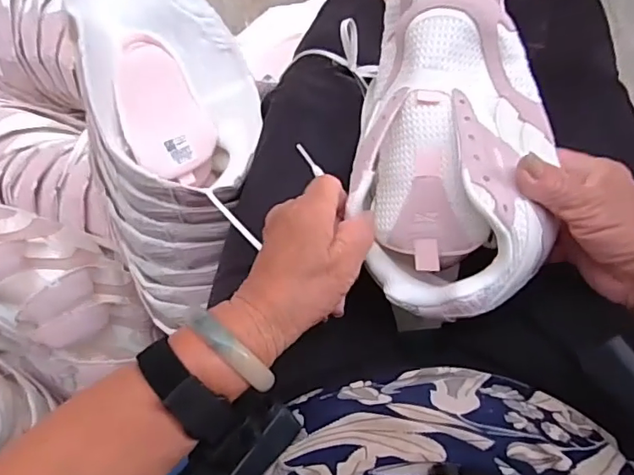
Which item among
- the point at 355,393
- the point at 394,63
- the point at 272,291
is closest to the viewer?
the point at 272,291

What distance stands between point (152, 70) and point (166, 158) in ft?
0.238

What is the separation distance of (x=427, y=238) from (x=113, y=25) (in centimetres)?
29.8

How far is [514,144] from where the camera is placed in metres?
0.344

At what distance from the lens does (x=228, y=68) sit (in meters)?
0.491

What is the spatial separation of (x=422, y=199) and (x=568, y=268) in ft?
0.398

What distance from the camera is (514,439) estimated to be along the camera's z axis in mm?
295

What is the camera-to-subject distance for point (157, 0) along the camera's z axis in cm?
46.0

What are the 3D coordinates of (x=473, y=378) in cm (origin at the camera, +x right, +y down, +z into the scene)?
(10.3, 9.4, 34.6)

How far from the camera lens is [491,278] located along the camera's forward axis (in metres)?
0.322

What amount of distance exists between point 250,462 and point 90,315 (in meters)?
0.289

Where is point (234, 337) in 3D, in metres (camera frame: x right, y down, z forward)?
(-0.045, 0.055, 0.290)

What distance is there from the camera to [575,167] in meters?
0.348

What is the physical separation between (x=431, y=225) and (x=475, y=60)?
113 mm

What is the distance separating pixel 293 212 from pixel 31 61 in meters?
0.545

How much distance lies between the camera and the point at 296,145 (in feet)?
1.346

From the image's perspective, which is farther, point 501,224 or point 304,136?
point 304,136

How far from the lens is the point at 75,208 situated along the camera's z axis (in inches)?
25.64

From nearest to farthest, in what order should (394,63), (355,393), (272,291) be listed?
1. (272,291)
2. (355,393)
3. (394,63)

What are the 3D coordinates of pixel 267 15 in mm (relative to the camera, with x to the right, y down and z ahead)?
(-64, -285, 722)

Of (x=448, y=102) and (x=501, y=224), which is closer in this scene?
(x=501, y=224)

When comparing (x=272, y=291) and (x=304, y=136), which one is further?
(x=304, y=136)

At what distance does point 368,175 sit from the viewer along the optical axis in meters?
0.343
